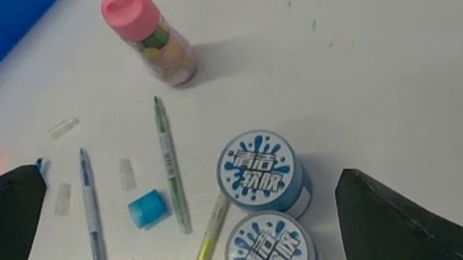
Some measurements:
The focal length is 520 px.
> Work out how far the gripper fingertips are from the yellow pen at pixel (209,242). Use metres. Digits only.
0.319
> Work out how far the gripper fingertips are from the thin green pen at pixel (170,162). Use metres. Digits only.
0.348
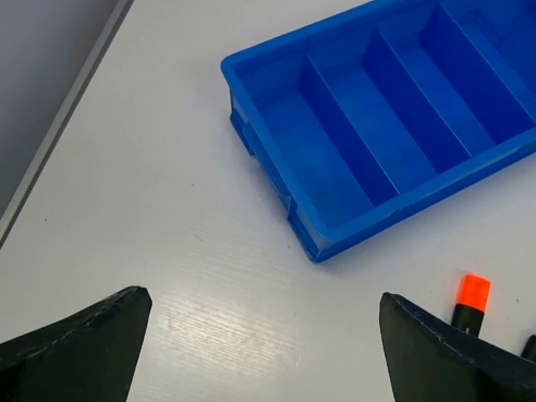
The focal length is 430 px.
> Work out how far the gripper fingertips are from the orange cap at pixel (473,292). Use metres. Digits only.
0.320
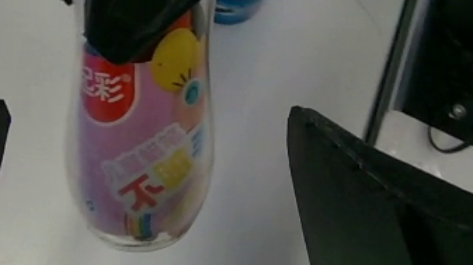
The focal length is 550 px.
> Work out how far the gripper fingertips are from the pink-capped bottle at pixel (139,152). Use metres. Digits only.
0.012
